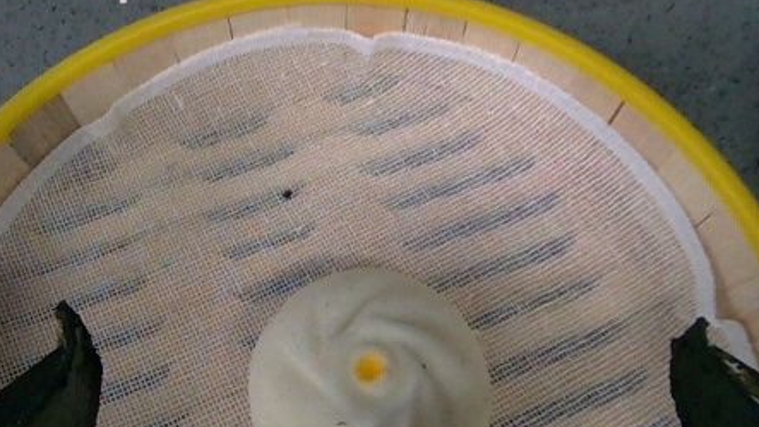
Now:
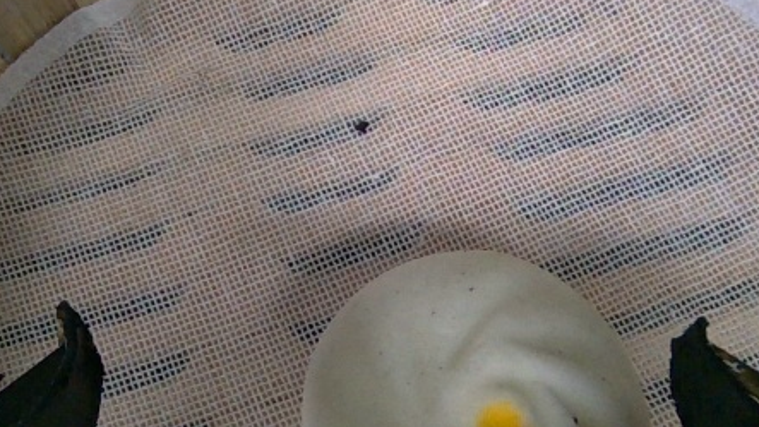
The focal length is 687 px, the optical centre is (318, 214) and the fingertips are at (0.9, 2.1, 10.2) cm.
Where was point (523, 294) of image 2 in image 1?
[389, 289]
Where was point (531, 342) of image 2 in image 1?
[392, 316]
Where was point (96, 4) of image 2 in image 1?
[93, 123]
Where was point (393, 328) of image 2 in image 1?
[301, 319]
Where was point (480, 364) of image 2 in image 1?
[355, 331]
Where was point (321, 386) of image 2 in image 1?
[259, 366]
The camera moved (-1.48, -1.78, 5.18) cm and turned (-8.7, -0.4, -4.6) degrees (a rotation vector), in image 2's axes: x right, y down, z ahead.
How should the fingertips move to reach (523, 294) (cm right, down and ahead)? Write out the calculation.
Same point in image 1: (389, 289)
Lens distortion: small
Corrected for the turn = (389, 289) rotated by (8.7, 0.4, 4.6) degrees = (391, 190)
Shift in x = 391 - 523 = -132 px
Pixels from centre = 391 - 318 = 73 px
Depth = (focal length · move right - pixels from centre · move ahead) / shift = (687 · (-1.48) - 73 · 5.18) / (-132) = (-1016.76 - 378.14) / (-132) = -1394.9 / (-132) = 10.6 cm
Right of the camera = (x - centre x) · depth / focal length = (523 - 318) · 10.6 / 687 = 3.2 cm
Down from the camera = (y - centre y) · depth / focal length = (294 - 214) · 10.6 / 687 = 1.2 cm
Offset = (right, down, depth) - fingertips = (3.2, 1.2, 10.6) - (0.9, 2.1, 10.2) = (2.3, -0.9, 0.4) cm
Would closing now pinch that exact spot? maybe
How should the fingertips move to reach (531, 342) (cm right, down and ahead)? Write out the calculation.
Same point in image 1: (392, 316)
Lens distortion: small
Corrected for the turn = (392, 316) rotated by (8.7, 0.4, 4.6) degrees = (392, 217)
Shift in x = 392 - 531 = -139 px
Pixels from centre = 392 - 318 = 74 px
Depth = (focal length · move right - pixels from centre · move ahead) / shift = (687 · (-1.48) - 74 · 5.18) / (-139) = (-1016.76 - 383.32) / (-139) = -1400.08 / (-139) = 10.1 cm
Right of the camera = (x - centre x) · depth / focal length = (531 - 318) · 10.1 / 687 = 3.1 cm
Down from the camera = (y - centre y) · depth / focal length = (342 - 214) · 10.1 / 687 = 1.9 cm
Offset = (right, down, depth) - fingertips = (3.1, 1.9, 10.1) - (0.9, 2.1, 10.2) = (2.2, -0.2, -0.1) cm
Would closing now pinch that exact spot? maybe
